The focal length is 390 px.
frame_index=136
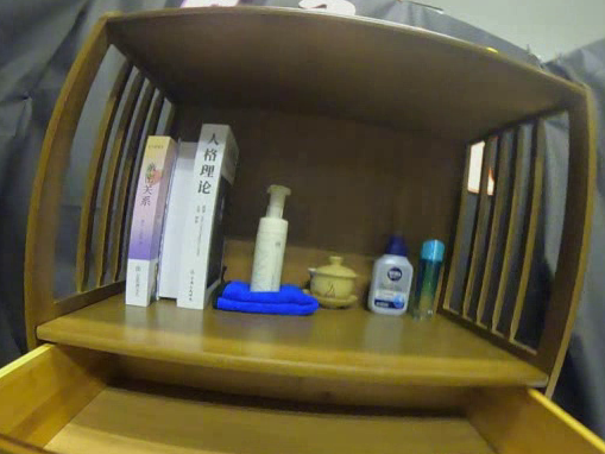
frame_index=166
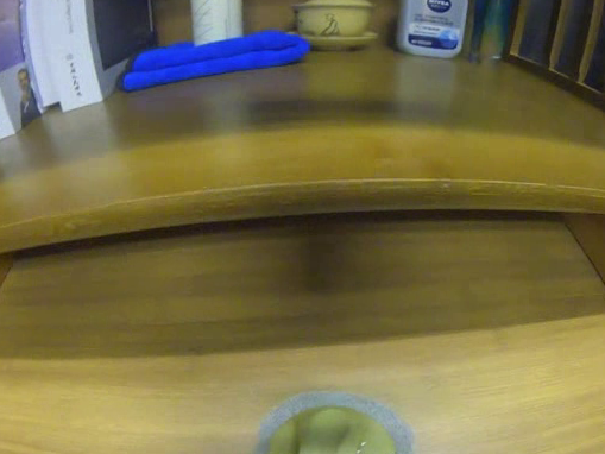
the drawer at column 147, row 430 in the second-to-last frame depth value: 32.4 centimetres
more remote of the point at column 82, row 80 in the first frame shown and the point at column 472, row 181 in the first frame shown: the point at column 472, row 181 in the first frame shown
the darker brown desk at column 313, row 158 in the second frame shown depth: 13.9 centimetres
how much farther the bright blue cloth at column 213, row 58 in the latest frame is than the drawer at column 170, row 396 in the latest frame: 7.6 centimetres
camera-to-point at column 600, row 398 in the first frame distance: 69.9 centimetres
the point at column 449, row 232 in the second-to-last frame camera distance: 67.8 centimetres
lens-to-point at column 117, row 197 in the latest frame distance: 12.5 centimetres
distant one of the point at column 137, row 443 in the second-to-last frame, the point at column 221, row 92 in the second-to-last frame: the point at column 221, row 92 in the second-to-last frame
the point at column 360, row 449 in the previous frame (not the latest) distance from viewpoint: 32.7 centimetres
